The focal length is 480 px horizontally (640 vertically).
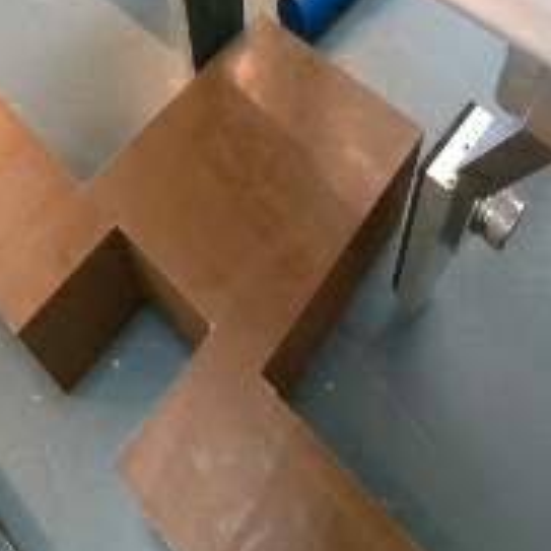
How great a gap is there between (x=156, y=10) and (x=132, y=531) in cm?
15.4

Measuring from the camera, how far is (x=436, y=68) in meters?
0.18

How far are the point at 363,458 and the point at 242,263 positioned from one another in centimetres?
5.1

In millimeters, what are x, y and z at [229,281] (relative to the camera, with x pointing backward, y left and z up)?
(-112, 11, -1)

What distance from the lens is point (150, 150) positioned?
0.444 feet

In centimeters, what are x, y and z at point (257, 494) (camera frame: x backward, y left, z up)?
(-9.3, 0.4, -3.2)

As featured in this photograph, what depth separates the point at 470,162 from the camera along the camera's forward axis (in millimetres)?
103

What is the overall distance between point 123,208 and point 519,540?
0.384 feet

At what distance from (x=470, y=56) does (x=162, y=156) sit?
0.13 metres

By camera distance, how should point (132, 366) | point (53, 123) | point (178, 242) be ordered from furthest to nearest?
point (53, 123) → point (132, 366) → point (178, 242)

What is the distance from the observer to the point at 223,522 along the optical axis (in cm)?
9.2

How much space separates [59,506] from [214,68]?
10.5 centimetres

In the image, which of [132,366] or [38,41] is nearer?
[132,366]

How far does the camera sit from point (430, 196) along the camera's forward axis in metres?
0.11

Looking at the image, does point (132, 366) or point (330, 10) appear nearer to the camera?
point (132, 366)

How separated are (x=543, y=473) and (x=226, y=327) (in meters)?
0.09

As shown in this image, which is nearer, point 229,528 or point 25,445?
point 229,528

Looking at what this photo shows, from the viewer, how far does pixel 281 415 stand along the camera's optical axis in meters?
0.10

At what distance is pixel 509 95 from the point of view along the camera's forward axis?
95mm

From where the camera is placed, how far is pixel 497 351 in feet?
0.45

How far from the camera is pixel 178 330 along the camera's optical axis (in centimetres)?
13.5

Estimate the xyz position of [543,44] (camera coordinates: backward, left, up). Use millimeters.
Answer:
(-62, -36, 23)

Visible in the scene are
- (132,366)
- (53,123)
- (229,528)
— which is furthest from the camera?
(53,123)
